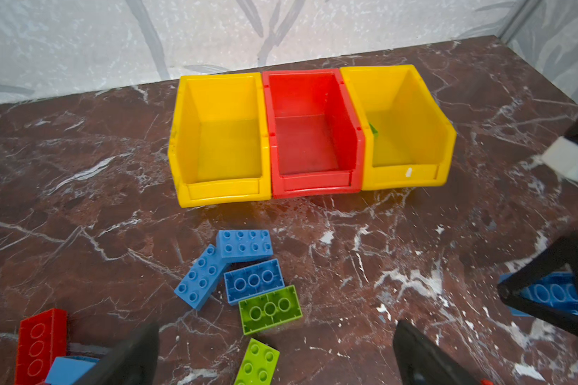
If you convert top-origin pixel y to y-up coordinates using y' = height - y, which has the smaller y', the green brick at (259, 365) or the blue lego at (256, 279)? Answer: the green brick
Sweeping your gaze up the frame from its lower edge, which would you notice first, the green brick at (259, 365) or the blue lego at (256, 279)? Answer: the green brick
